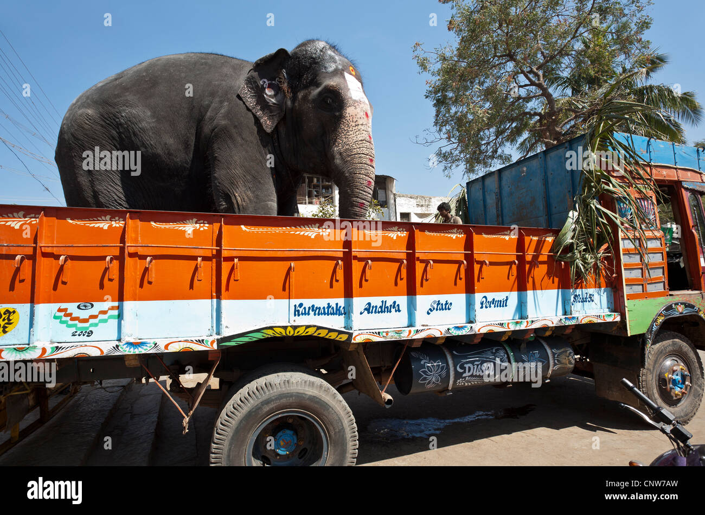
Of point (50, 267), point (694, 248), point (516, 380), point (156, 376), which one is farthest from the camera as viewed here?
point (694, 248)

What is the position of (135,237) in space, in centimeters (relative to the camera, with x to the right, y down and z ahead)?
(-148, -14, 283)

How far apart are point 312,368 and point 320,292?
91cm

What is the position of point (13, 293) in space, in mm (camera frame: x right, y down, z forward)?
(-2070, 222, 2537)

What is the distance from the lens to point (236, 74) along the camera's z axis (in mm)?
4773

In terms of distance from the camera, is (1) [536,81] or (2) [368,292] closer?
(2) [368,292]

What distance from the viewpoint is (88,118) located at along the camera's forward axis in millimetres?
4406

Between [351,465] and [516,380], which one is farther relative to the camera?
[516,380]

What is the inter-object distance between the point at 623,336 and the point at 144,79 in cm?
614

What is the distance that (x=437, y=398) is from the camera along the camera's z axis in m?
6.24

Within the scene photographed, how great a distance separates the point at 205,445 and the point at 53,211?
9.73ft

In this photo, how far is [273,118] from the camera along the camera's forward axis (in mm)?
4566

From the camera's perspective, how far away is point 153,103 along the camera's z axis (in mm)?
4469

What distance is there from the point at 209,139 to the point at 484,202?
14.0 ft

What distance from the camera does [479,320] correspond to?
152 inches

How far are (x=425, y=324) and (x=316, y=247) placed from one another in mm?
1192

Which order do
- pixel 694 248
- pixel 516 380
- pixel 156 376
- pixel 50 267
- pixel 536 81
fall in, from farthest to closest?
pixel 536 81
pixel 694 248
pixel 516 380
pixel 156 376
pixel 50 267

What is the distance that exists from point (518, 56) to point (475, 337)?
35.9 feet

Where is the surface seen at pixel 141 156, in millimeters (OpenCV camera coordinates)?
(-2267, -1085, 4473)

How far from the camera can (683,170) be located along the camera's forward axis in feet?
17.9

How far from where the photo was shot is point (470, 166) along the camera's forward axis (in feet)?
45.5

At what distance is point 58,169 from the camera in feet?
14.8

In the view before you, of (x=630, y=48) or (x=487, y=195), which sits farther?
(x=630, y=48)
